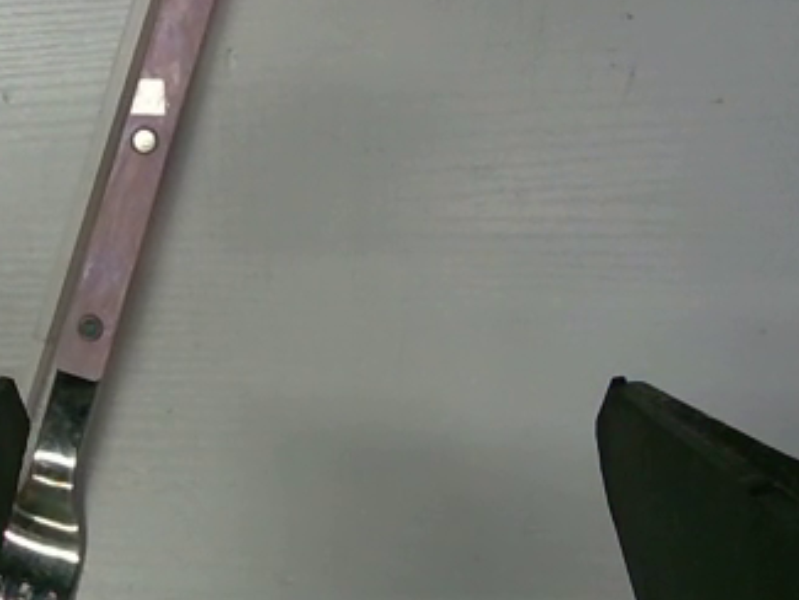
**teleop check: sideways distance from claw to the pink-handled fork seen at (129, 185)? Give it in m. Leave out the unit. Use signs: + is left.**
+0.043

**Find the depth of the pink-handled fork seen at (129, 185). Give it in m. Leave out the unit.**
0.234

